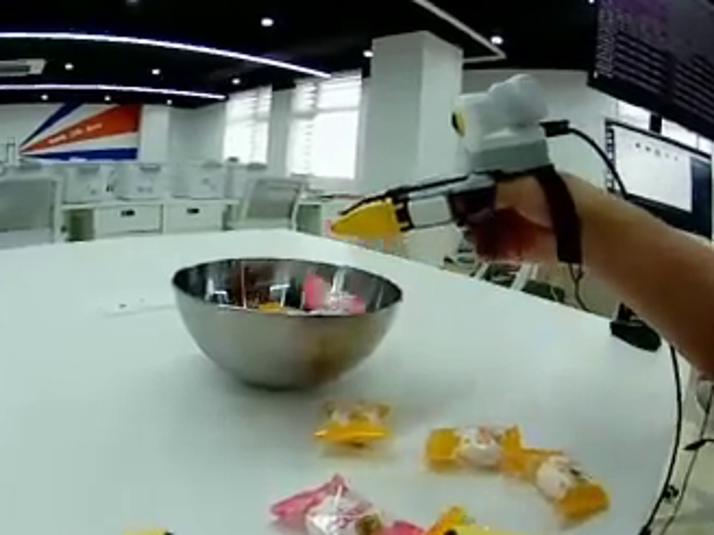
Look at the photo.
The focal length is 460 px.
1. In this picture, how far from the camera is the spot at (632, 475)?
The camera is 11.3 inches from the spot at (632, 475).
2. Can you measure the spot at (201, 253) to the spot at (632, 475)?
Looks like 35.1 inches.
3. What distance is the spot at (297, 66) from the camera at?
Roughly 223.4 inches from the viewpoint.
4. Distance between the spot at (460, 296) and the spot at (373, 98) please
Looks like 167.2 inches.
